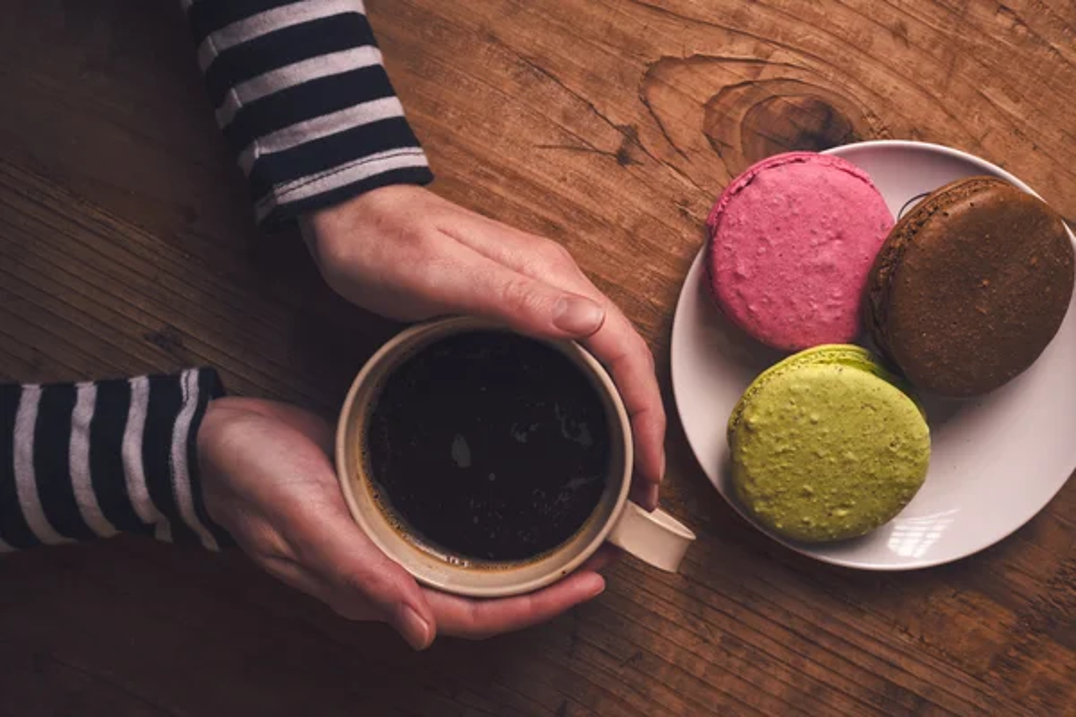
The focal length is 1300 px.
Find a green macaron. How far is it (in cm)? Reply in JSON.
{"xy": [827, 445], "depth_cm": 37.4}
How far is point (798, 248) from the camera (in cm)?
37.2
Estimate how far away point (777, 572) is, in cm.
39.6
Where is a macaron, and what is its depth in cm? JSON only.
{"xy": [795, 250], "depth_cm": 37.2}
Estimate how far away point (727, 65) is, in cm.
39.1
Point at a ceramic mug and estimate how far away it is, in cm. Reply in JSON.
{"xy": [501, 576], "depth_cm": 34.4}
